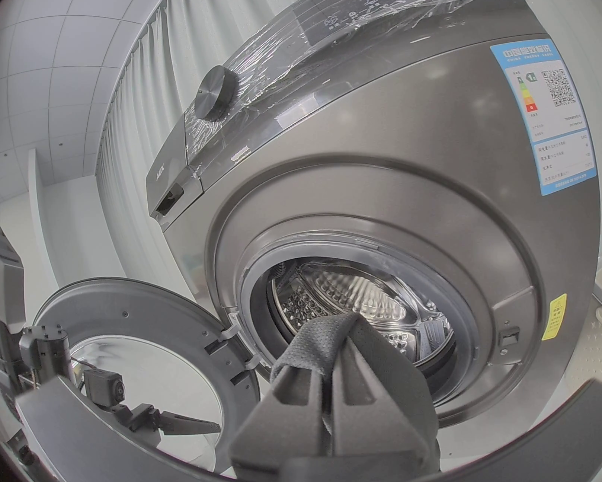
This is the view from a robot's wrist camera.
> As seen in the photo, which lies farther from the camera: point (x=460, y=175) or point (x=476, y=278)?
point (x=476, y=278)
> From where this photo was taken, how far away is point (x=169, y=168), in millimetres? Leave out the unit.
258
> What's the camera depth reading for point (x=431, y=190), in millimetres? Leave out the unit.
118
